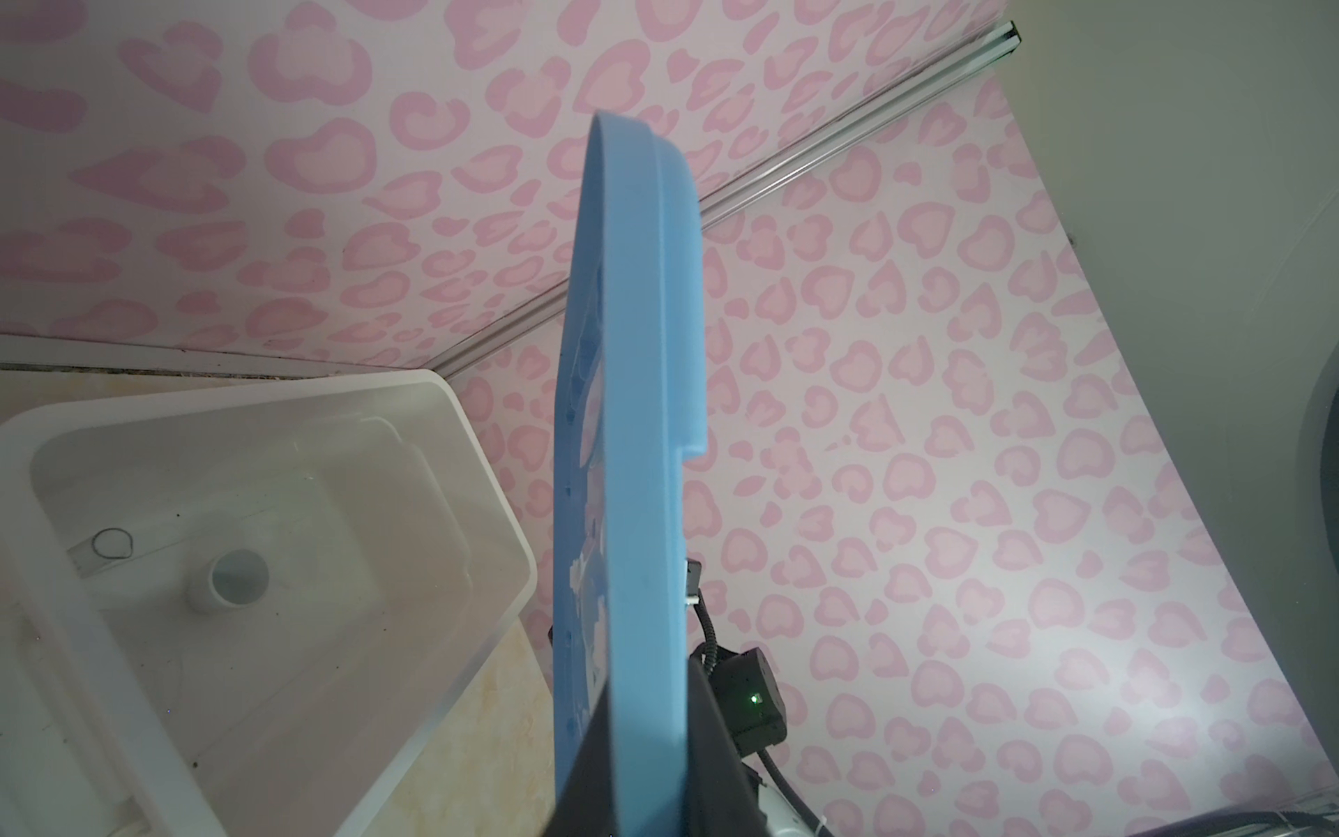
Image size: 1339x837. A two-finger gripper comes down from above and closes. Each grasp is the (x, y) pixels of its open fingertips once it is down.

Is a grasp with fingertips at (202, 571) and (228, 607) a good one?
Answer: No

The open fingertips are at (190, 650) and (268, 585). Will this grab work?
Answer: No

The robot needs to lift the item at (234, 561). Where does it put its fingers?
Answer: [[193, 552], [234, 628]]

